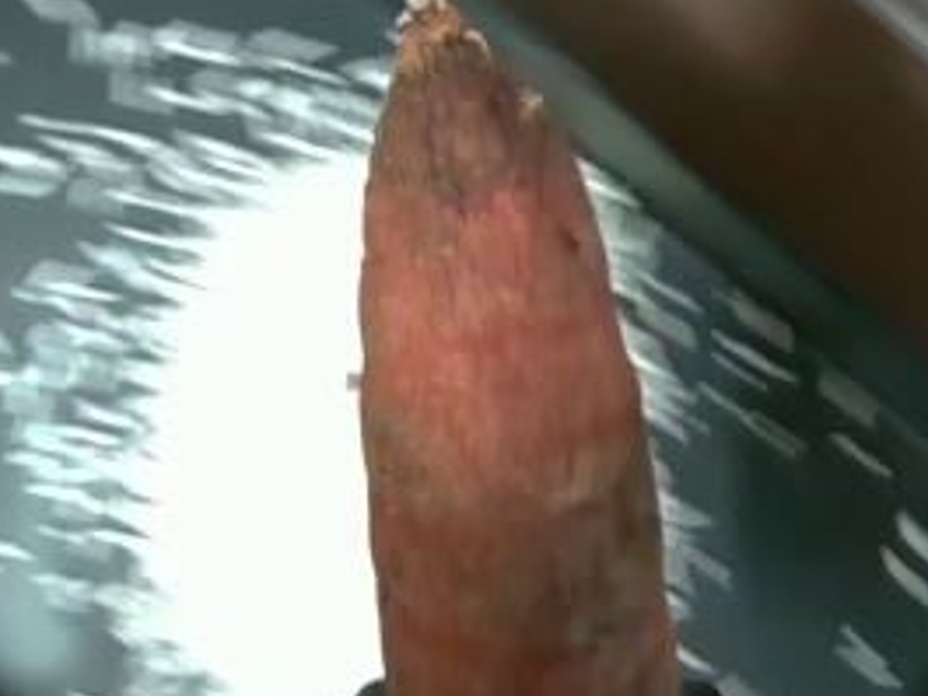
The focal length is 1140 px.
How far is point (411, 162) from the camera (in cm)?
7.4
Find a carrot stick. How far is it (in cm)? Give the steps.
Position in the image: (509, 473)
Opposite edges: (370, 493), (648, 464)
Apparent size = sqrt((648 - 370)**2 + (493 - 464)**2) = 280 px
Actual size ~ 1.9 cm
Distance from the camera = focal length * actual size / apparent size = 1140 * 1.9 / 280 = 7.7 cm
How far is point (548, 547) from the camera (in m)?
0.074
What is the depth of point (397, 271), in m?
0.075
